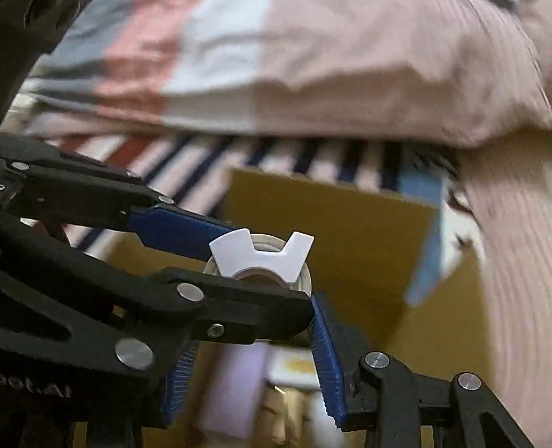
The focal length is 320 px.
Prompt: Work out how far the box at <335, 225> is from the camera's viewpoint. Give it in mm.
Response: Its depth is about 186 mm.

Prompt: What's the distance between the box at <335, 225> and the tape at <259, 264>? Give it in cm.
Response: I get 8.1 cm.

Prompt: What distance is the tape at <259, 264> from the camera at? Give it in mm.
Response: About 117 mm from the camera.

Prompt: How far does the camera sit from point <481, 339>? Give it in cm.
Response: Close to 11.6 cm.

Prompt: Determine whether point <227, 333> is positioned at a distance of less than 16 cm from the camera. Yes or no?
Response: yes

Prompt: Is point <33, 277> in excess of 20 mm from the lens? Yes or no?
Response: yes

